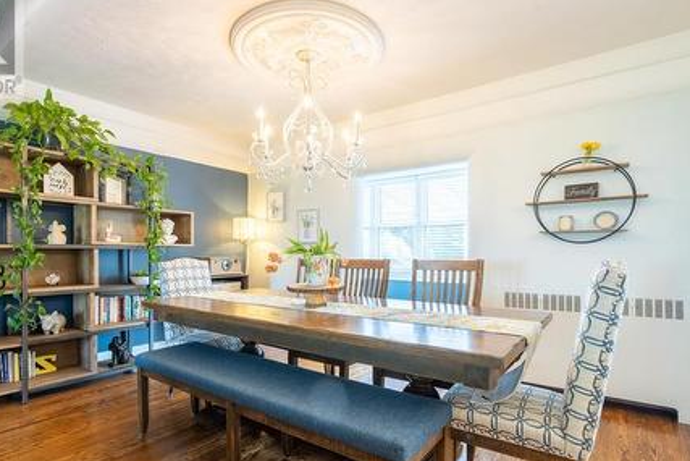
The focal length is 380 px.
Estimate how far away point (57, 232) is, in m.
3.076
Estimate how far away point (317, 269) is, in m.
2.172
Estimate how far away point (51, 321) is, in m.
3.053
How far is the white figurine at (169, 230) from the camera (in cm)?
382.6
